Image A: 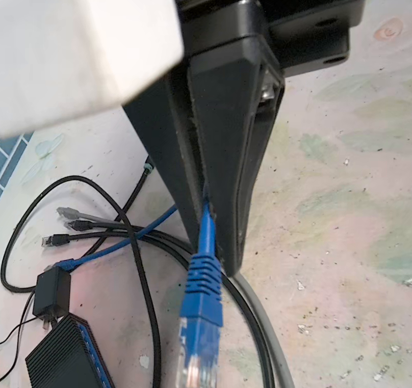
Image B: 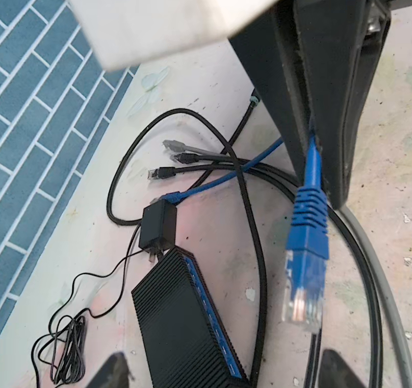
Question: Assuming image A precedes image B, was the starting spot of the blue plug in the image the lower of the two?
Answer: yes

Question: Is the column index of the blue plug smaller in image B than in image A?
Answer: no

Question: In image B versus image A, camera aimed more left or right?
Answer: left

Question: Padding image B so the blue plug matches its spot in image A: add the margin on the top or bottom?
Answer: top

